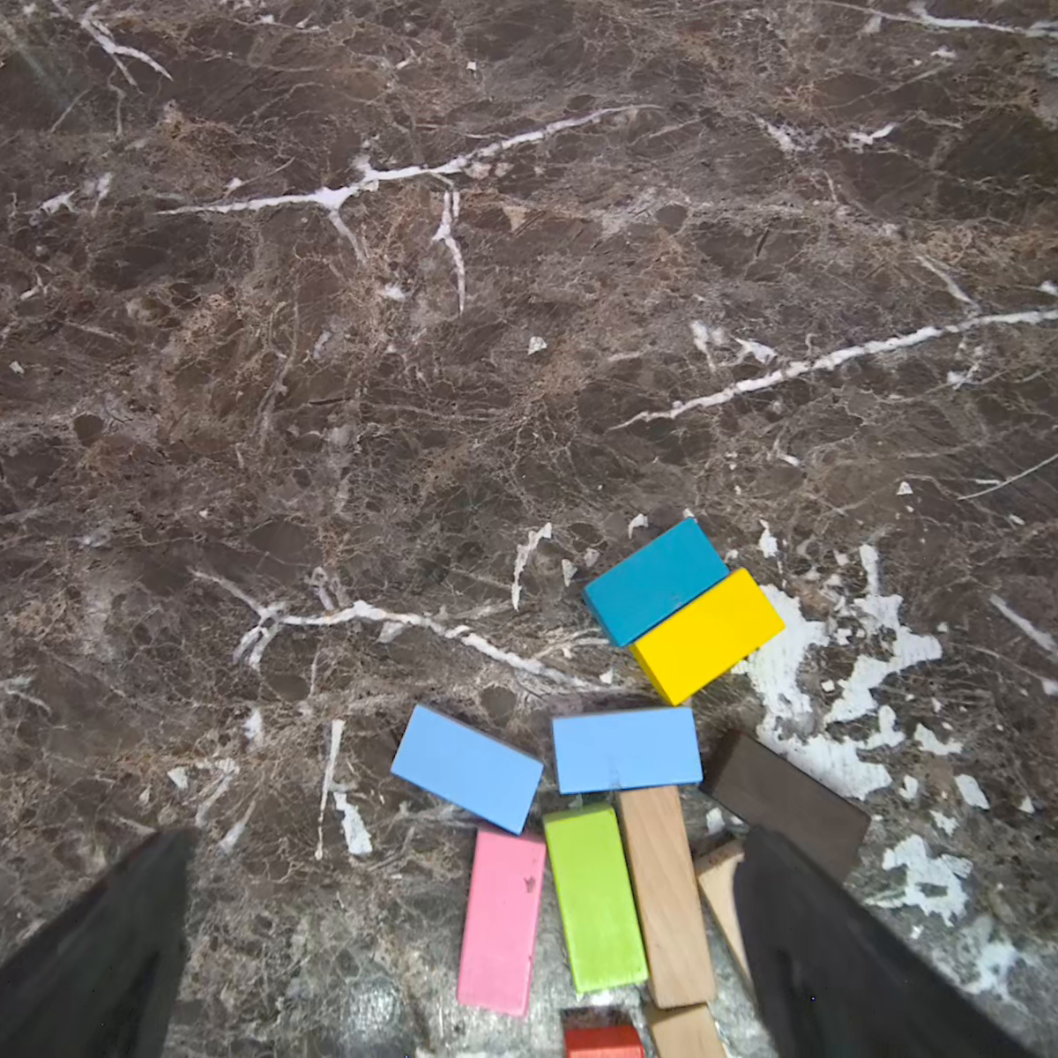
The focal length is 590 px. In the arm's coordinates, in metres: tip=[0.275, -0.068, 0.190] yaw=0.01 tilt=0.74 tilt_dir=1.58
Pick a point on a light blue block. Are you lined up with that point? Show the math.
Light blue block: at (454, 762)
Where the gripper would land, going straight down: (462, 764)
Error right in the picture ~ -0.003 m
Error up in the picture ~ 0.000 m
Picture right, in the arm's axes = (cos(yaw), sin(yaw)) = (cos(0.01), sin(0.01)) = (1.000, 0.010)
Picture up, in the arm's axes = (-sin(yaw), cos(yaw)) = (-0.010, 1.000)
Move = error right * picture right + error up * picture up = -0.003 * (1.000, 0.010) + 0.000 * (-0.010, 1.000) = (-0.003, 0.000) m
Target = tip + move = (0.275, -0.068) + (-0.003, 0.000) = (0.272, -0.068) m
Length of the move = sqrt((-0.003)**2 + 0.000**2) = 0.003 m
Lined up (within 0.02 m)? 0.003 < 0.02, so yes
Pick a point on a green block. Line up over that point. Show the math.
Green block: at (583, 835)
Where the gripper would land, going straight down: (462, 764)
Error right in the picture ~ 0.051 m
Error up in the picture ~ -0.027 m
Picture right, in the arm's axes = (cos(yaw), sin(yaw)) = (cos(0.01), sin(0.01)) = (1.000, 0.010)
Picture up, in the arm's axes = (-sin(yaw), cos(yaw)) = (-0.010, 1.000)
Move = error right * picture right + error up * picture up = 0.051 * (1.000, 0.010) + (-0.027) * (-0.010, 1.000) = (0.051, -0.026) m
Target = tip + move = (0.275, -0.068) + (0.051, -0.026) = (0.326, -0.094) m
Length of the move = sqrt(0.051**2 + (-0.026)**2) = 0.057 m
Lined up to begin with (within 0.02 m)? 0.057 >= 0.02, so no
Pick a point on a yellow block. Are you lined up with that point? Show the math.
Yellow block: at (712, 633)
Where the gripper would land, going straight down: (462, 764)
Error right in the picture ~ 0.111 m
Error up in the picture ~ 0.050 m
Picture right, in the arm's axes = (cos(yaw), sin(yaw)) = (cos(0.01), sin(0.01)) = (1.000, 0.010)
Picture up, in the arm's axes = (-sin(yaw), cos(yaw)) = (-0.010, 1.000)
Move = error right * picture right + error up * picture up = 0.111 * (1.000, 0.010) + 0.050 * (-0.010, 1.000) = (0.111, 0.051) m
Target = tip + move = (0.275, -0.068) + (0.111, 0.051) = (0.386, -0.017) m
Length of the move = sqrt(0.111**2 + 0.051**2) = 0.122 m
Lined up (within 0.02 m)? 0.122 >= 0.02, so no
